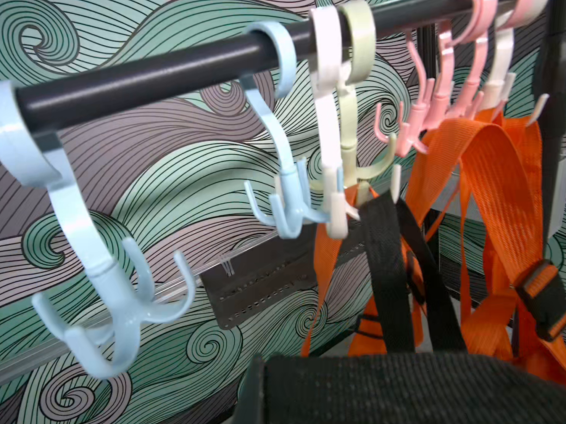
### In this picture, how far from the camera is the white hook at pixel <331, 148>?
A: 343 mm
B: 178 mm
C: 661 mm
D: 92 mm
B: 178 mm

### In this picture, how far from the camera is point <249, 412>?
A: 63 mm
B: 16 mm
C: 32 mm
A: 63 mm

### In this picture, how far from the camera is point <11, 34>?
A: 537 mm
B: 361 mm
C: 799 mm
B: 361 mm

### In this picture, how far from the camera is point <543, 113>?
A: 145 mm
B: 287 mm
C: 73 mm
B: 287 mm

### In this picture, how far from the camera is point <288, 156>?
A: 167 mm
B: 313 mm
A: 167 mm

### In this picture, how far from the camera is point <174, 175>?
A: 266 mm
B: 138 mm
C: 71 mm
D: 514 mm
D: 514 mm

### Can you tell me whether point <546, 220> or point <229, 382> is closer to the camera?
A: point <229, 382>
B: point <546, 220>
B: point <546, 220>

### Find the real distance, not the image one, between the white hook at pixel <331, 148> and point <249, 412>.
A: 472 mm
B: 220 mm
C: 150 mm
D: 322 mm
C: 150 mm

